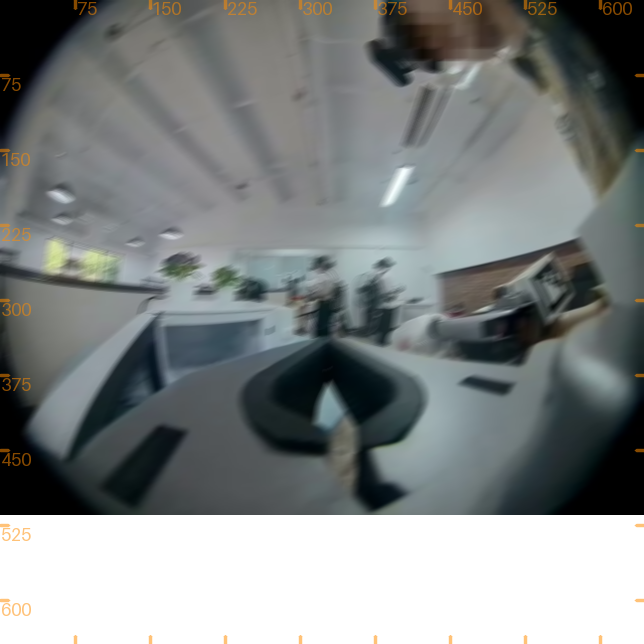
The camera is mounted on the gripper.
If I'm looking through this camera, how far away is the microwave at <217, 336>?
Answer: 1.6 ft
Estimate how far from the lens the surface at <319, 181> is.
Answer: 10.2 ft
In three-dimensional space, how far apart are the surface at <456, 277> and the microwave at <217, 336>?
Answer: 13.7 ft
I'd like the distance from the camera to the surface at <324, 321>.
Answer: 6.7 ft
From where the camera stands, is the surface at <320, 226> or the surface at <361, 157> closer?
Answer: the surface at <361, 157>
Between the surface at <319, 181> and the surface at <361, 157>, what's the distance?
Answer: 3.4 ft
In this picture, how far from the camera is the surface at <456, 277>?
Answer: 9.2 ft
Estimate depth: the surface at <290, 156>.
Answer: 8.8 ft
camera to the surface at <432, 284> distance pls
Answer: 11.2 ft
